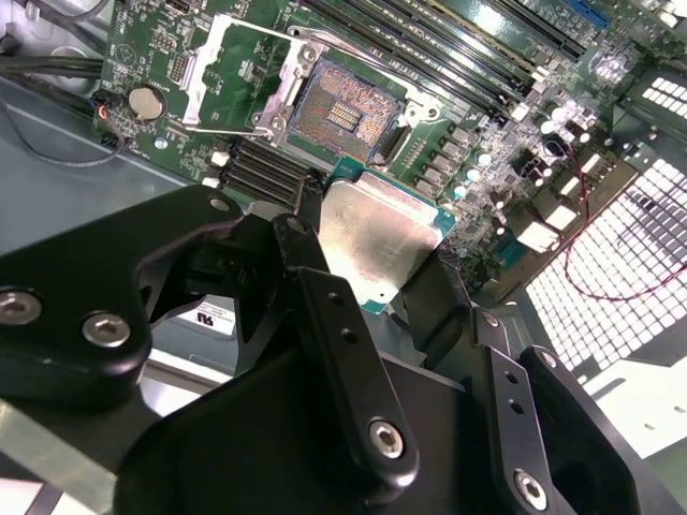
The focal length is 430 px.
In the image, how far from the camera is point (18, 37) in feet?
0.861

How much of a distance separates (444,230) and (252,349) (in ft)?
0.262

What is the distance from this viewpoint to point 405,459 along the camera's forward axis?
2.44 inches

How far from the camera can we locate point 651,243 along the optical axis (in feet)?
0.732

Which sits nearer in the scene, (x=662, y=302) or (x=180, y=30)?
(x=662, y=302)

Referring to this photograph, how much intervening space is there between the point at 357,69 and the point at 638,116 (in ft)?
0.558

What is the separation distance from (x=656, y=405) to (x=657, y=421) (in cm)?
3.3

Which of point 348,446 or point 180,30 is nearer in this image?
point 348,446

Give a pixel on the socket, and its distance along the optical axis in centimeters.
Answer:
(344, 107), 26.4 centimeters

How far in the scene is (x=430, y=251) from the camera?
0.148m

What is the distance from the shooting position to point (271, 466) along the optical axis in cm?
6.1

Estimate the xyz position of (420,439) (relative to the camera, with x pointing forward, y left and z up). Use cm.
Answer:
(7.7, -1.4, -3.3)

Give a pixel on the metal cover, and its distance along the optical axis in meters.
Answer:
[292,90], 0.254 meters

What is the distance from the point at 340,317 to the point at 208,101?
9.00 inches

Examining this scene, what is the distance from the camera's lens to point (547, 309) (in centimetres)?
27.2

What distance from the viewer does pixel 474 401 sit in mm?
91

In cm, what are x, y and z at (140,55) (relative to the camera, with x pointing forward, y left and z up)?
(25.2, 12.1, 12.0)

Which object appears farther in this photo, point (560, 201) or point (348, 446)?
point (560, 201)

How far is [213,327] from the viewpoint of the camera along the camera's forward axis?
0.218 metres
